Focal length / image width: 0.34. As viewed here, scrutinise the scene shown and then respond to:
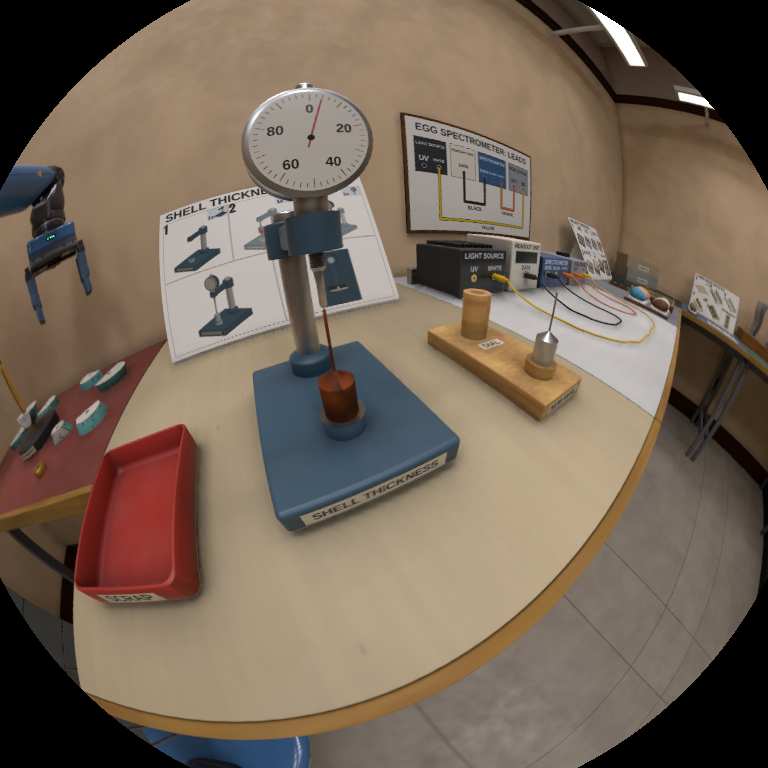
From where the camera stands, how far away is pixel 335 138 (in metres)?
0.074

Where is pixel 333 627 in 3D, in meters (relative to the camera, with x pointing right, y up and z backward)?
(-0.025, -0.118, -0.085)

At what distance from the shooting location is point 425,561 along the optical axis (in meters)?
0.114

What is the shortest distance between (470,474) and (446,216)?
28.13 inches

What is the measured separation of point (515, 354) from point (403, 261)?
0.506 m

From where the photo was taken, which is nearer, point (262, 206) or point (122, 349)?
point (262, 206)

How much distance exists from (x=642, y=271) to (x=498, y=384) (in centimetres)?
200.4

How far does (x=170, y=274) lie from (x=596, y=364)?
26.40 inches

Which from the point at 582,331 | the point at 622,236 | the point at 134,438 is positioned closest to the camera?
the point at 134,438

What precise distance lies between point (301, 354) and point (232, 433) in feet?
0.313

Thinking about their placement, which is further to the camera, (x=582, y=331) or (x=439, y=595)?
(x=582, y=331)

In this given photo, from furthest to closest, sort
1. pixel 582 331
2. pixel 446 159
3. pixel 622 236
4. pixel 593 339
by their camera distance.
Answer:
pixel 622 236 → pixel 446 159 → pixel 582 331 → pixel 593 339

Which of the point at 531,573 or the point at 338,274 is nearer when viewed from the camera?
the point at 531,573

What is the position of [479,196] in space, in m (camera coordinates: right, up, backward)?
(0.296, 0.582, -0.619)

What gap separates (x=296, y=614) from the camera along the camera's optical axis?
8.9 centimetres

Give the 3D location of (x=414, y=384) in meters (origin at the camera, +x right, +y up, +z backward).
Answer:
(0.029, 0.000, -0.248)

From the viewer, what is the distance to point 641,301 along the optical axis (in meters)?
0.548

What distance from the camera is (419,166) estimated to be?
50.4 cm

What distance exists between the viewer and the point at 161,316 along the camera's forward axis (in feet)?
1.378

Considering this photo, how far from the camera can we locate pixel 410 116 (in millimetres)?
408

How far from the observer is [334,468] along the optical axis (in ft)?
0.463

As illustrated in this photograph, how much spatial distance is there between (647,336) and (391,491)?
0.624 meters

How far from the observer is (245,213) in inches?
13.92
